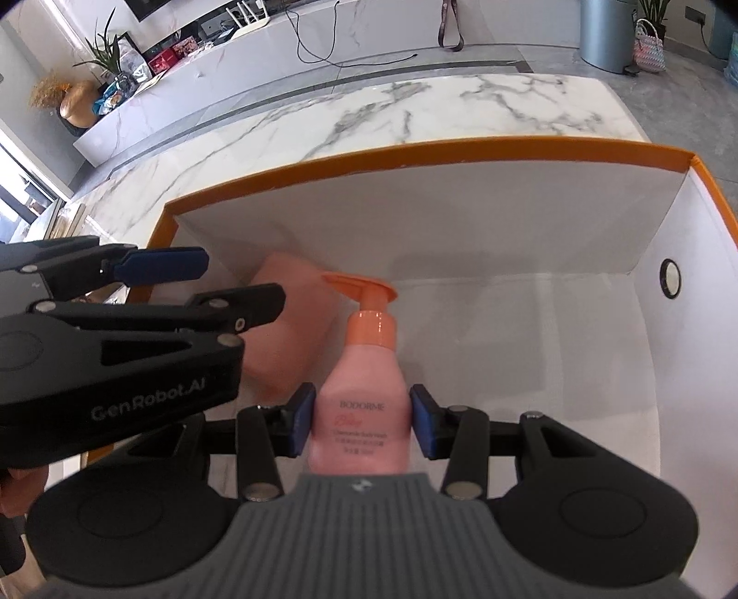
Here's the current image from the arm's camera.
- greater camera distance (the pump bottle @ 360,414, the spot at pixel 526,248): spot at pixel 526,248
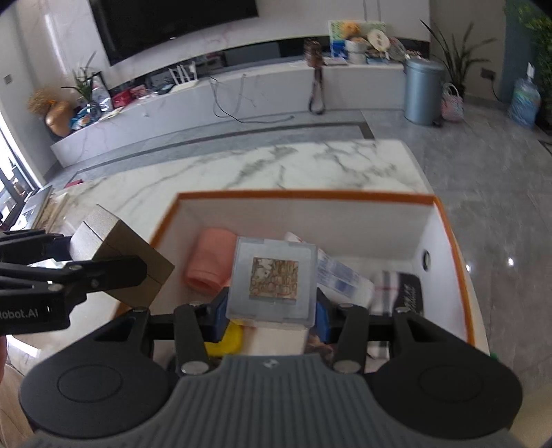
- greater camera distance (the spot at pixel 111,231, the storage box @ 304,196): storage box @ 304,196
